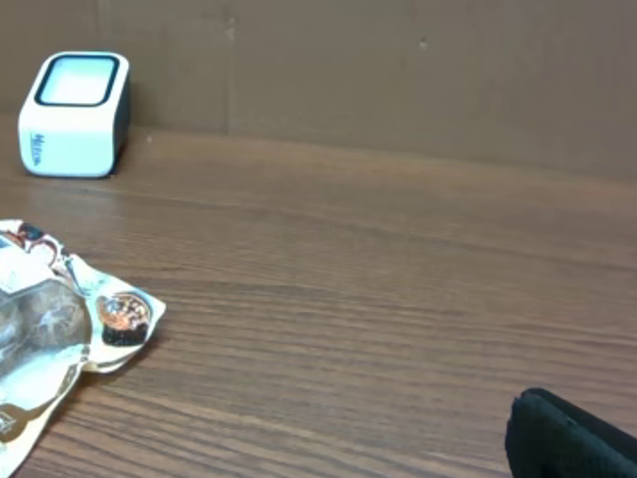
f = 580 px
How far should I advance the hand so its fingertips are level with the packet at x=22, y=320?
20 centimeters
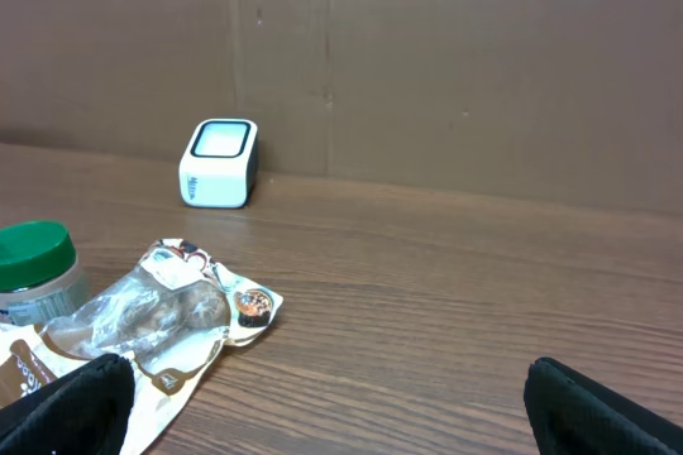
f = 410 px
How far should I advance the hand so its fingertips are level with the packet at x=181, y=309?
19 centimeters
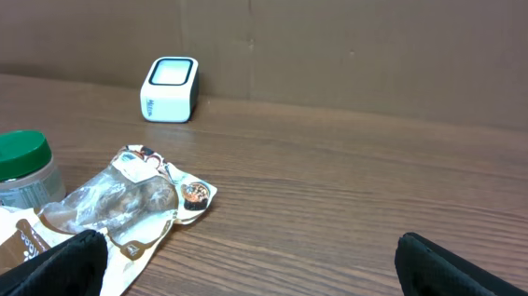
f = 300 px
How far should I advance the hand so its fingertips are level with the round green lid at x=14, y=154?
19 centimeters
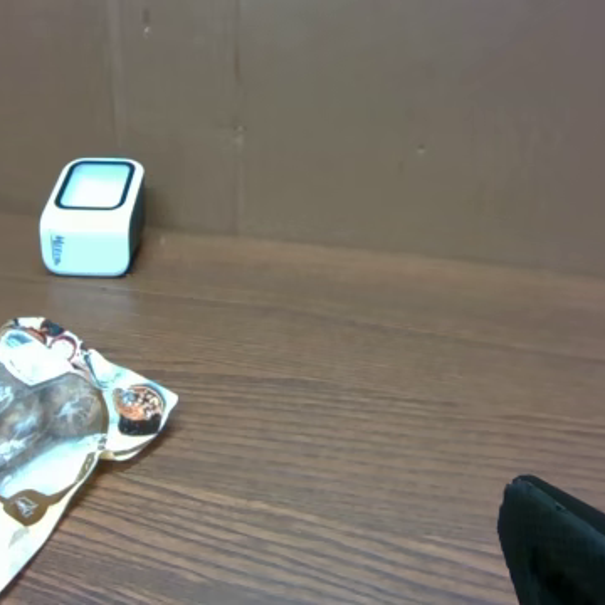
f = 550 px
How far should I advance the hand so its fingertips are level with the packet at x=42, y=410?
20 centimeters
